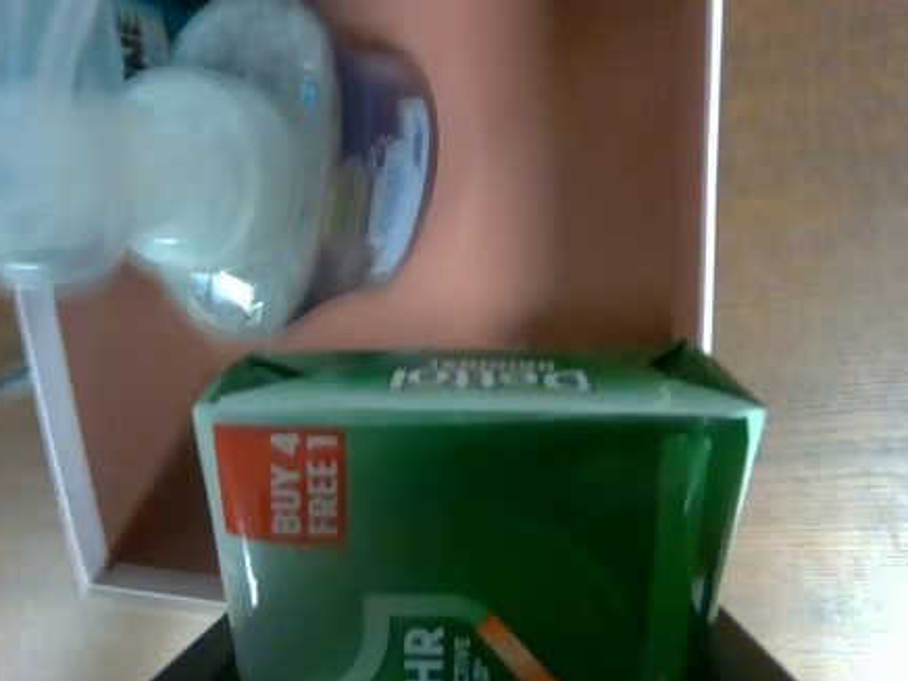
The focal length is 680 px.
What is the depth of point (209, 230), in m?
0.136
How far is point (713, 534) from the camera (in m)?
0.063
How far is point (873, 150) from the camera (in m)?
0.216
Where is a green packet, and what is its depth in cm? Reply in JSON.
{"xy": [475, 500], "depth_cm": 6.1}
